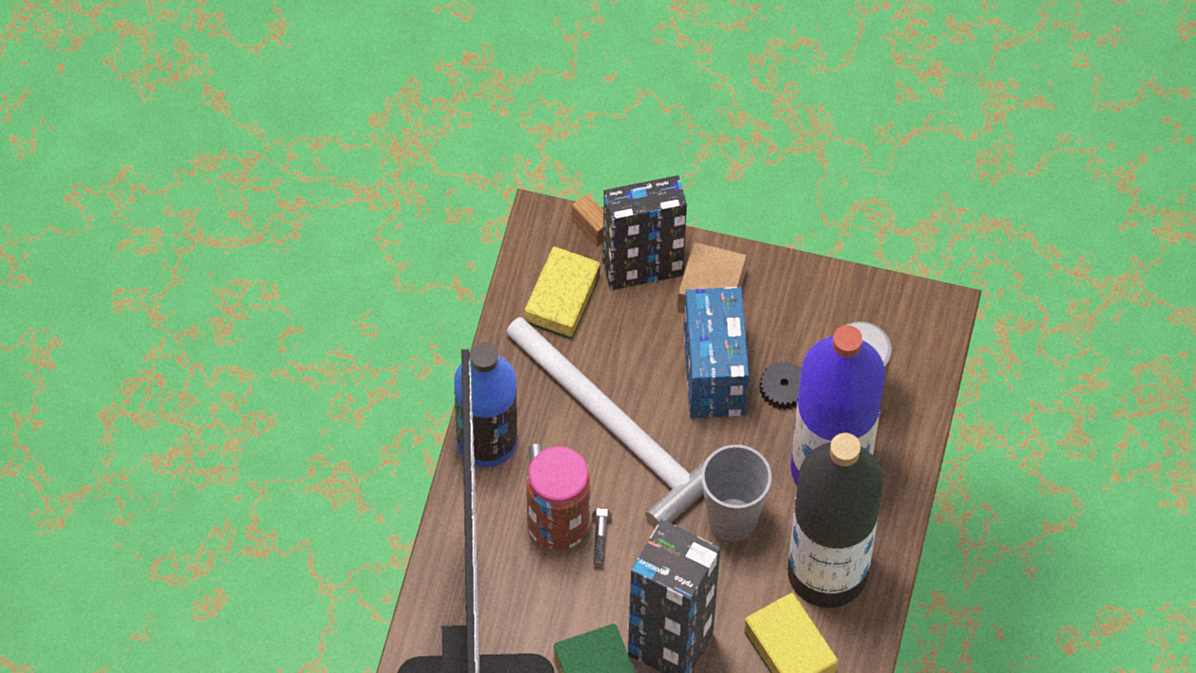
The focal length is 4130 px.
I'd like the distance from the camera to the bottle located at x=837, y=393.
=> 4.31 metres.
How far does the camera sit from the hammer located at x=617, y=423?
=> 4.55 metres.
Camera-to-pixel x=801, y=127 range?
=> 5.52 metres.
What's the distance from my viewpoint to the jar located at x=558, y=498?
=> 4.39 metres.
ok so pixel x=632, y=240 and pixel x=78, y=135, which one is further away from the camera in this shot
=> Pixel x=78, y=135.
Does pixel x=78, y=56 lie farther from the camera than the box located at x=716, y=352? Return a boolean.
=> True
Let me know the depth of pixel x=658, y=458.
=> 4.53 metres.
